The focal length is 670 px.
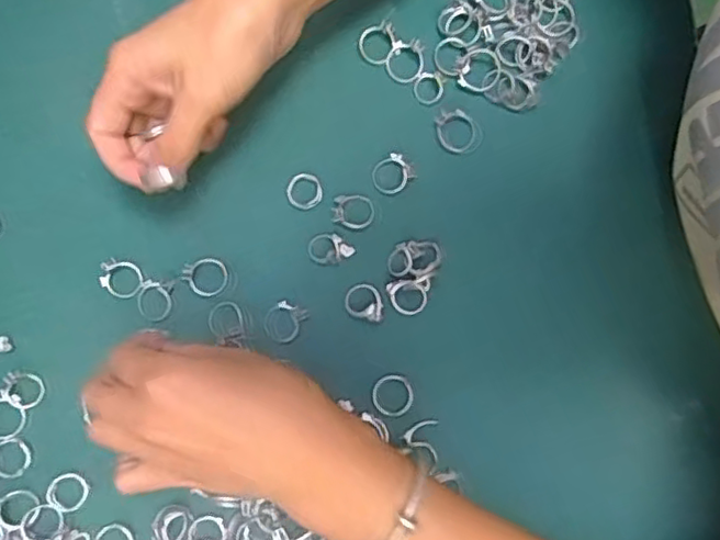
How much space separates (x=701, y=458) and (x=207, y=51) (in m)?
0.319

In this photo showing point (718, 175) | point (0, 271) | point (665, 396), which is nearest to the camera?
point (718, 175)

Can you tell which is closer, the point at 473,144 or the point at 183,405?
the point at 183,405

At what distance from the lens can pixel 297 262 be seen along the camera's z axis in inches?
14.90

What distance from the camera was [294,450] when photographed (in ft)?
0.939

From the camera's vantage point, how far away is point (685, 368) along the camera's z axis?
0.354m

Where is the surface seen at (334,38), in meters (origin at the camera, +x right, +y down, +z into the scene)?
(-0.015, -0.136, 0.397)

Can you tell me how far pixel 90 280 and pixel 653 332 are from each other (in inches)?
12.33

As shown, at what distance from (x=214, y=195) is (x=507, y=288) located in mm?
174

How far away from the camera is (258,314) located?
0.374 metres

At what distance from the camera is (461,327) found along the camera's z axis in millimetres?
365

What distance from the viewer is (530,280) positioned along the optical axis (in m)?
0.362

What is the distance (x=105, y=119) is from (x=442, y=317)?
0.645 ft

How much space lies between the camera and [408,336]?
367 millimetres

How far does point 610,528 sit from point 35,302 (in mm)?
337

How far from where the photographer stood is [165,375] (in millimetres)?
289

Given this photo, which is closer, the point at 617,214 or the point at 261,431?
the point at 261,431

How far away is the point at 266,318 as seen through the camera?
37.3 centimetres

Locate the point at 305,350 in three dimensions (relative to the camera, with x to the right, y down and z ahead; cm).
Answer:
(-2.9, 4.4, 36.8)

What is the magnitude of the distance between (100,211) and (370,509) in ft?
0.770

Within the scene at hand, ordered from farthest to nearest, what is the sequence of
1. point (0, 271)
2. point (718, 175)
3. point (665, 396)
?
point (0, 271) → point (665, 396) → point (718, 175)

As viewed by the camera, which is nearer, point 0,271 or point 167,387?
point 167,387

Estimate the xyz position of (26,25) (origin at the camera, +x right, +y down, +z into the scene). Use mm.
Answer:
(-202, -148, 420)
